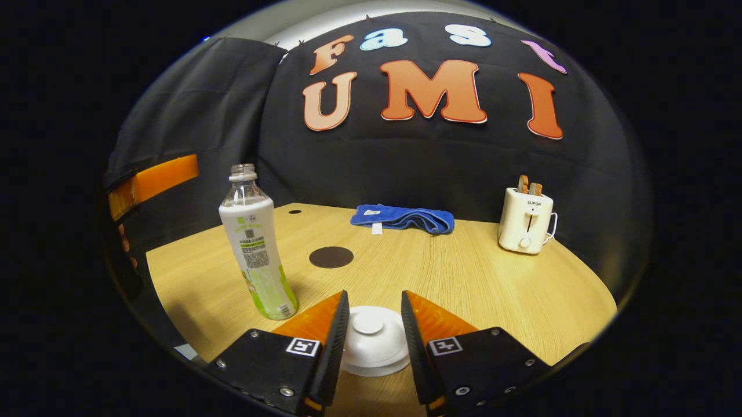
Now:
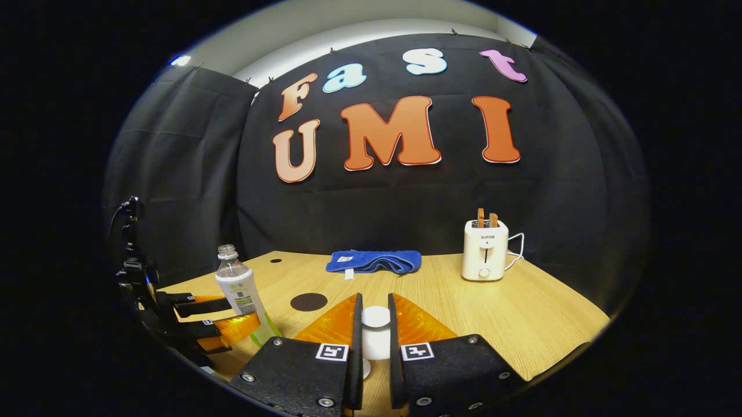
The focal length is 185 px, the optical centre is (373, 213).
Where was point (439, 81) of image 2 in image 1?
[484, 53]
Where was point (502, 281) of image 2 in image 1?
[539, 256]
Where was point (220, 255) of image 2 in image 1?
[233, 175]
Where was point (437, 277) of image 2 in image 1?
[473, 243]
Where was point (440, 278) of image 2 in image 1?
[477, 244]
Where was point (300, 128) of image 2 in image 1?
[334, 80]
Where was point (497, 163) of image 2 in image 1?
[541, 136]
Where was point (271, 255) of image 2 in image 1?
[290, 206]
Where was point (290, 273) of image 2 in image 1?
[309, 225]
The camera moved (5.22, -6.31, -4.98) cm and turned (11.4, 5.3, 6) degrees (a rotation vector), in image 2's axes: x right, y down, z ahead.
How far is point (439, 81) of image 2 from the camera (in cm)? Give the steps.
Same point in image 1: (484, 53)
Lens distortion: too large to triangulate
Depth by eye ≈ 51.1 cm
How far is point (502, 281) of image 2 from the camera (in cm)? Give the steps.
Same point in image 1: (539, 256)
Lens distortion: too large to triangulate
Depth by eye ≈ 37.0 cm
